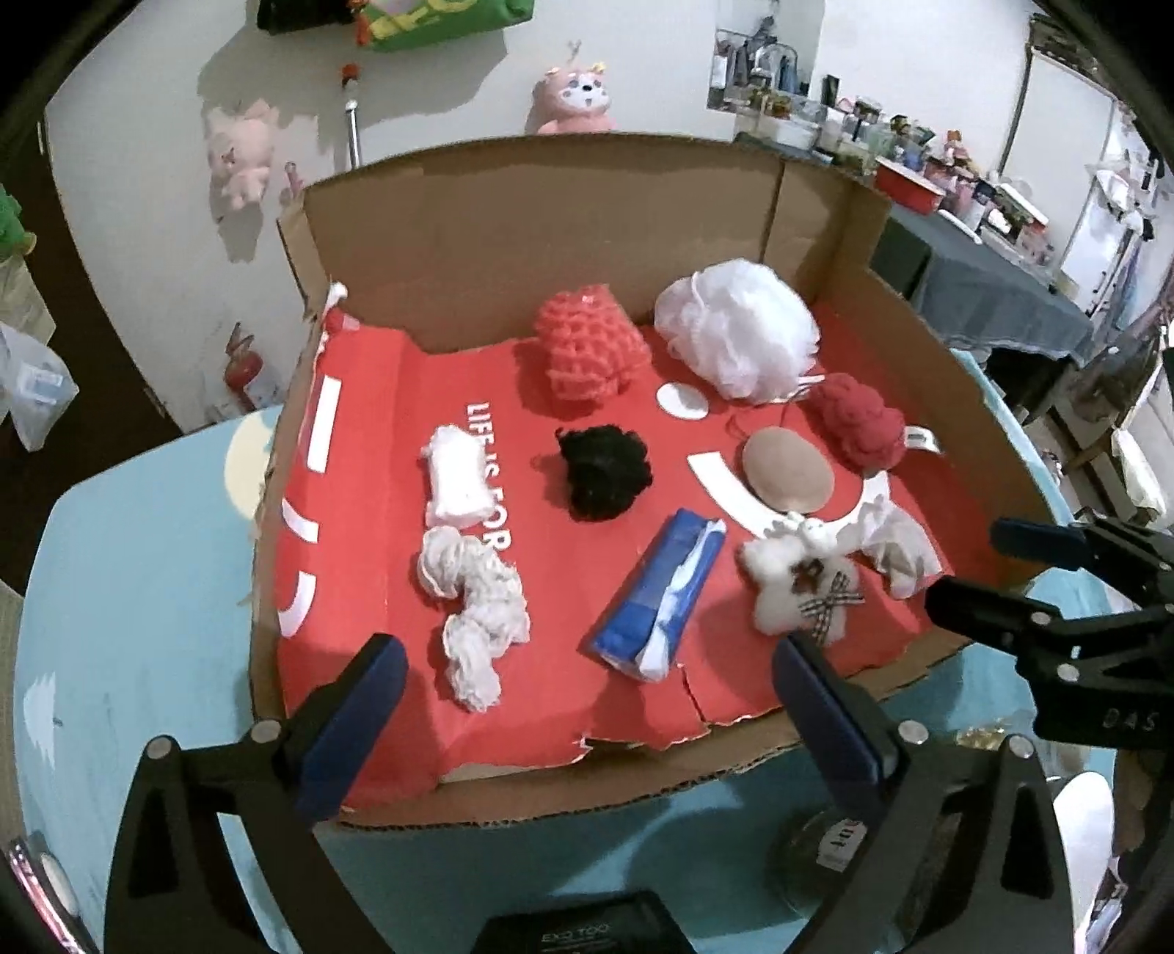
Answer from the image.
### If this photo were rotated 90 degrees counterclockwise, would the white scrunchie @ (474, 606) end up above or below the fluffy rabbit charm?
Below

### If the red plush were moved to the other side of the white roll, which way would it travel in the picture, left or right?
Left

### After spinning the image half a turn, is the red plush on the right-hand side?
No

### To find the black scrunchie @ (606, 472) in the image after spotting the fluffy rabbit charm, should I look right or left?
Left

